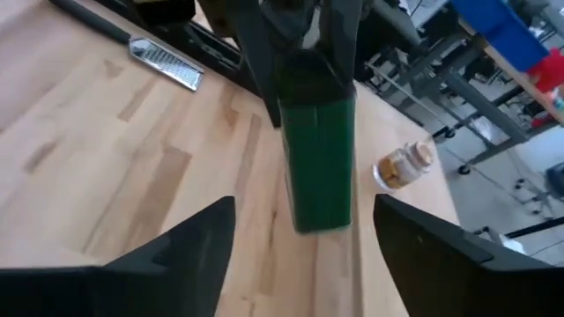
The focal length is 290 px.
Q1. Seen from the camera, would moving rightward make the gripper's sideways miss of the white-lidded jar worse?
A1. no

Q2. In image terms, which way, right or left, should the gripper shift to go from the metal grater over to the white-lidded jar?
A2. right

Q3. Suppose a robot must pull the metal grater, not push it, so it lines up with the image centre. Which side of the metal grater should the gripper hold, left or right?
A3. right

